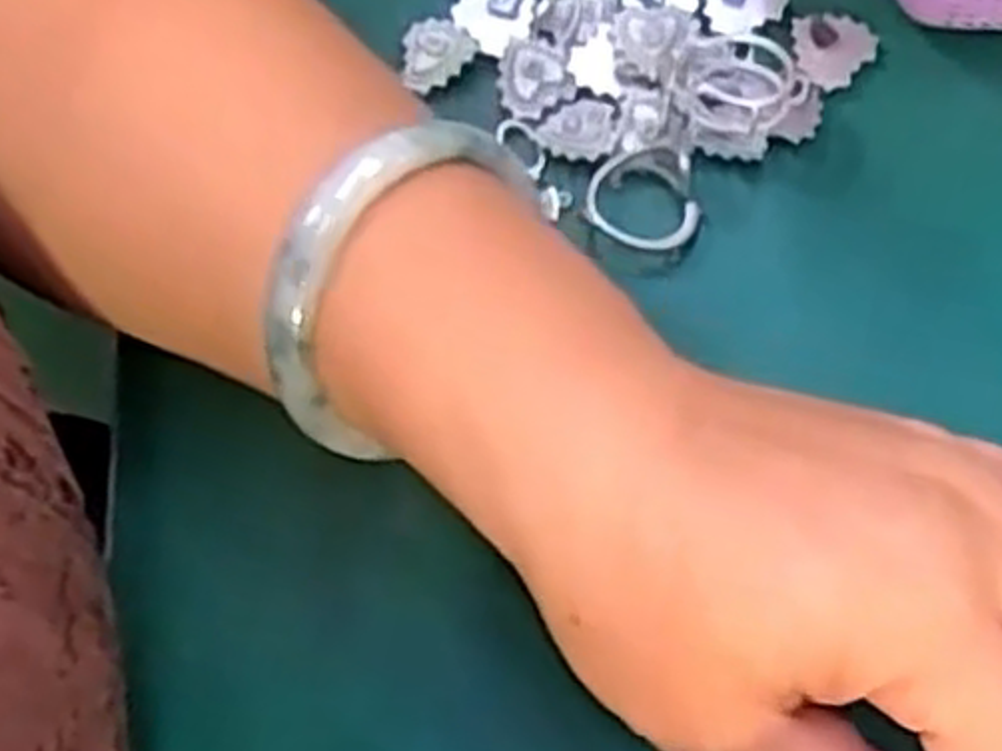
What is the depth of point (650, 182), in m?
0.30
